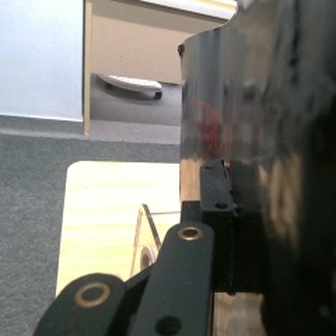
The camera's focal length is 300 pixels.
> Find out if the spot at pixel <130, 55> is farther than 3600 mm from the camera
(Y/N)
N
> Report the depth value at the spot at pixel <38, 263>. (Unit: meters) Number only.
1.028
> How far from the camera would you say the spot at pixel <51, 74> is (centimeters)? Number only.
146.1
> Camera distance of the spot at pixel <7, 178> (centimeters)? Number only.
131.4
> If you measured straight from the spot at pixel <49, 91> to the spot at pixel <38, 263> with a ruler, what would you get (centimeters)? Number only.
84.0
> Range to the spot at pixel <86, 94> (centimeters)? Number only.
153.8
